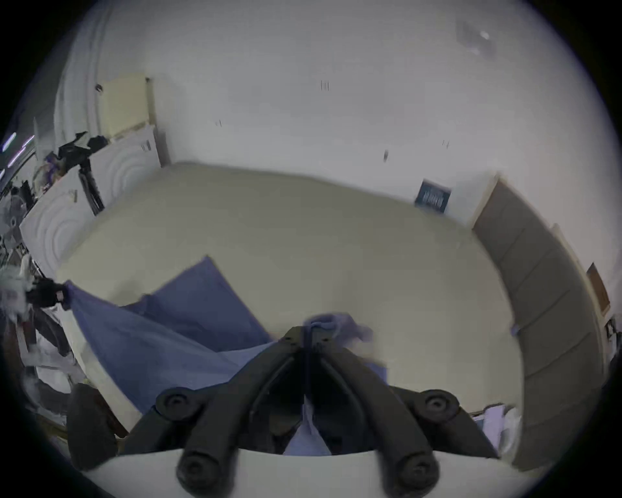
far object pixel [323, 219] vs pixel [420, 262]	pixel [323, 219]
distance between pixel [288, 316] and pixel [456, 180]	97.6 cm
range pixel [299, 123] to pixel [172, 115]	108.7 cm
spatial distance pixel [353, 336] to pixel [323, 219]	45.8 cm
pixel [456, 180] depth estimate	69.7 cm
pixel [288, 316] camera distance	40.7 cm
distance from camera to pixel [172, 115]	90.0 cm
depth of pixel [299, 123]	79.0 cm
